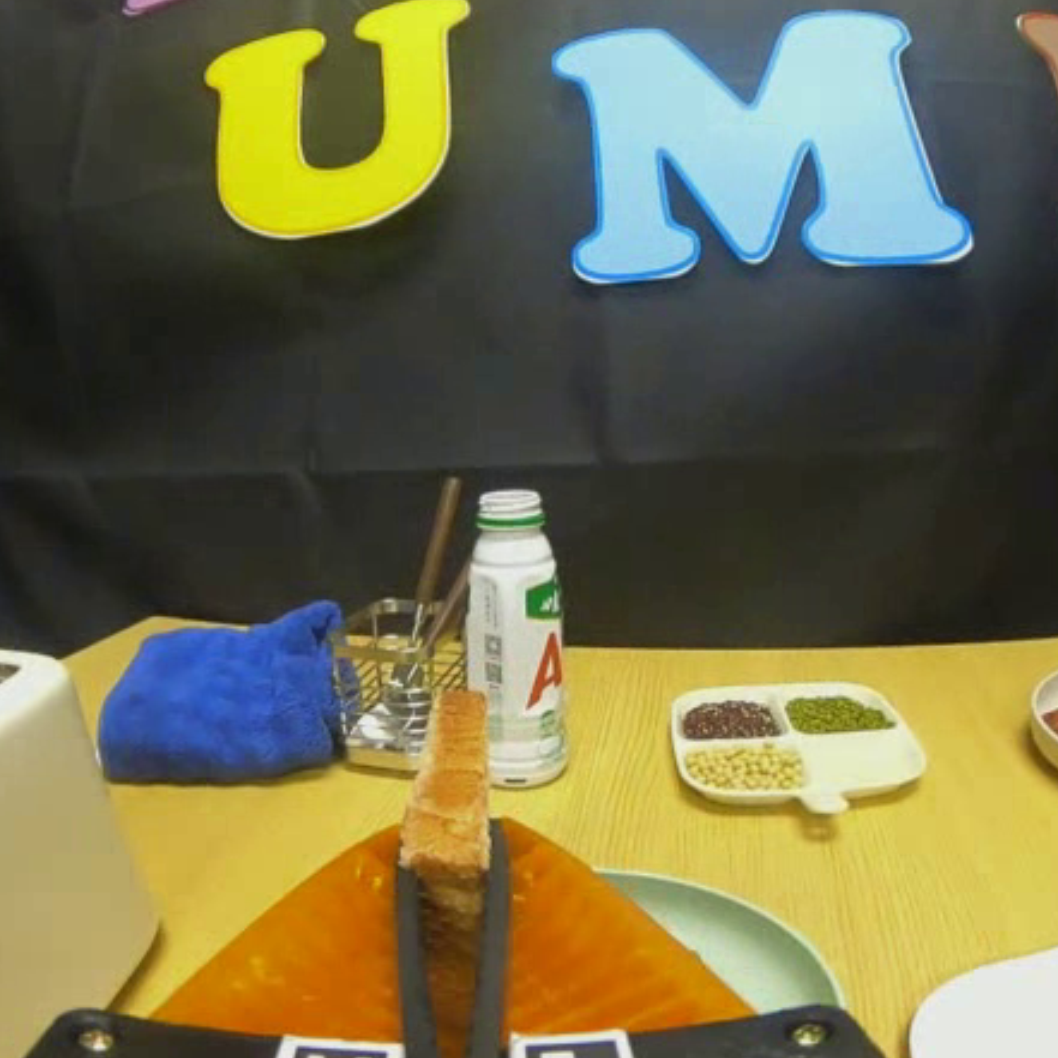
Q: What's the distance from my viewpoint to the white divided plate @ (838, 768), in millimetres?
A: 421
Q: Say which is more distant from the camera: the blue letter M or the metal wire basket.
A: blue letter M
